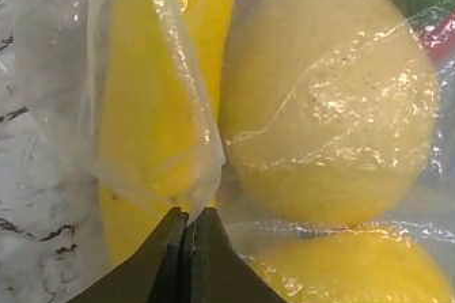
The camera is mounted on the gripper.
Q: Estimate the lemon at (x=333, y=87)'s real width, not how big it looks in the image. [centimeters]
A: About 7.3 centimeters.
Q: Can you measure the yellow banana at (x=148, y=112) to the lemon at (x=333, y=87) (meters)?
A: About 0.058 meters.
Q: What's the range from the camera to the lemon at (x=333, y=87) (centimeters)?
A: About 16.3 centimeters.
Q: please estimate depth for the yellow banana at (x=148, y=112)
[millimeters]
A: About 142 millimeters.
